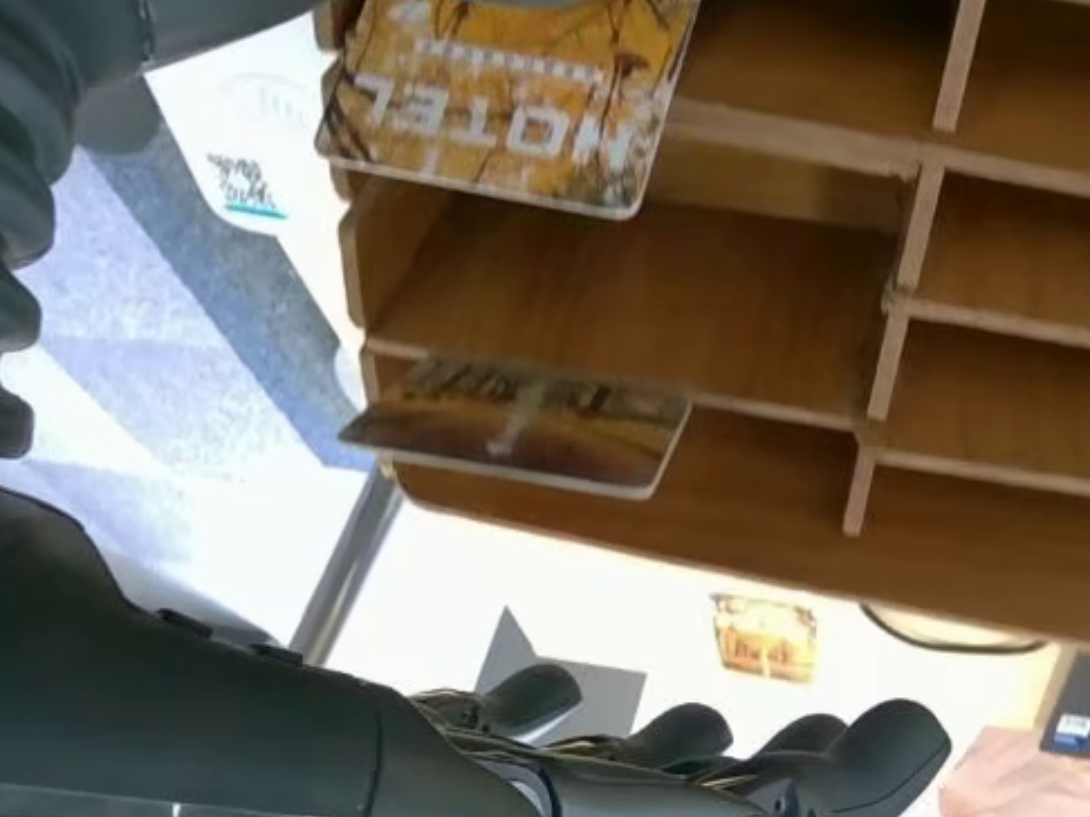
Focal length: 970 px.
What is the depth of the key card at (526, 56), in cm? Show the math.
Physical size ~ 5.3 cm
Edges: (351, 22), (675, 85)
Apparent size = sqrt((675 - 351)**2 + (85 - 22)**2) = 330 px
Distance = focal length * physical size / apparent size = 970 * 5.3 / 330 = 15.6 cm
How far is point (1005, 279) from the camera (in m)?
0.164
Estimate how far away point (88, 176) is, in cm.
147.7
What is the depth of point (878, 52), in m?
0.160
